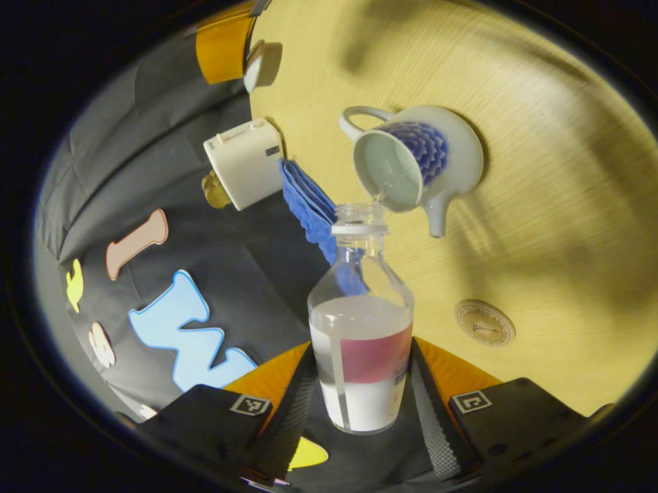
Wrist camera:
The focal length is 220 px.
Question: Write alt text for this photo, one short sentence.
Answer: A gripper holds a clear plastic bottle near a teapot on a wooden table.

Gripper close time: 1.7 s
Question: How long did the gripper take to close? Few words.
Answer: 1.7 s

Question: The open teapot at 421,164 — depth (meters)?
Answer: 0.098

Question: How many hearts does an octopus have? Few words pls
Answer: Three hearts

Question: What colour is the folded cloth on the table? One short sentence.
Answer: The cloth is blue.

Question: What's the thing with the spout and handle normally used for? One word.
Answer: Pouring

Question: the depth at pixel 326,233 (meters)?
Answer: 0.449

Question: how far apart the open teapot at 421,164 and the coaster at 484,322
Give it in meters.
Answer: 0.247

Question: At what distance from the camera does the coaster at 484,322 appear (meters)?
Answer: 0.211

